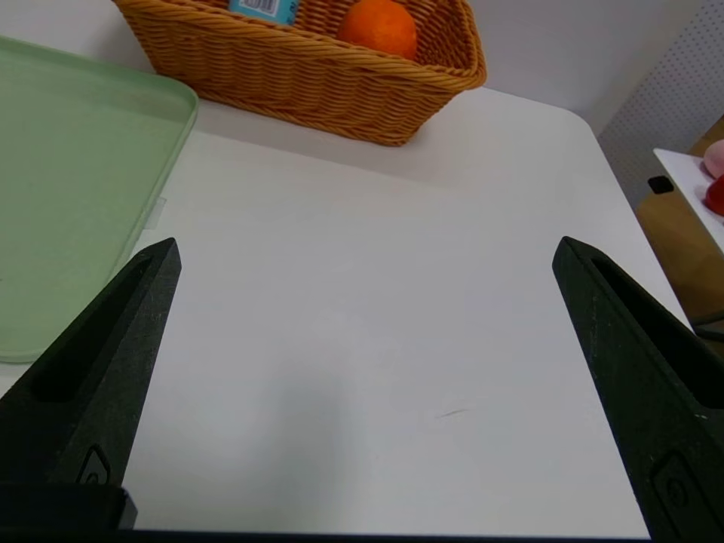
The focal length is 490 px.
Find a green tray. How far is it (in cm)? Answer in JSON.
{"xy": [5, 163], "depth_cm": 32.0}
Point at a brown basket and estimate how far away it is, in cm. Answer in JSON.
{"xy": [280, 70], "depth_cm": 37.5}
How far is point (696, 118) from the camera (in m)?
1.276
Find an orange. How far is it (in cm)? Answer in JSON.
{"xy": [377, 27], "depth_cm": 40.6}
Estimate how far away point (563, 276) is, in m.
0.127
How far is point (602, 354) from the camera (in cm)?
10.7
